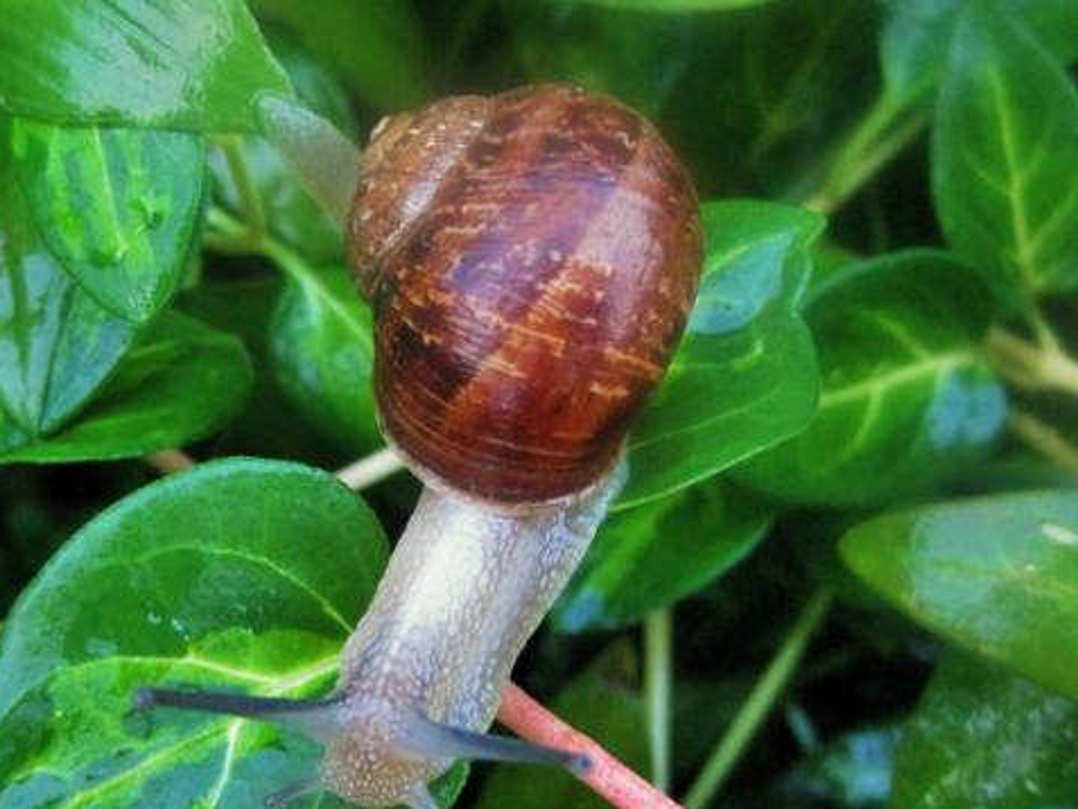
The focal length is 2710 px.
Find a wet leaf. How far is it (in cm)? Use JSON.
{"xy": [118, 414], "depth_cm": 20.9}
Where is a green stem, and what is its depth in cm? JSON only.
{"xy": [758, 703], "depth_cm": 23.2}
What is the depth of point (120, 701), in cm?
19.1
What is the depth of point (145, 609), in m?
0.193
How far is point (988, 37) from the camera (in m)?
0.216
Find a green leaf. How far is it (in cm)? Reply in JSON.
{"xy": [181, 581], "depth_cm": 19.4}
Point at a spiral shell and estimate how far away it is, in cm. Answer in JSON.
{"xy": [520, 285], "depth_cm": 19.6}
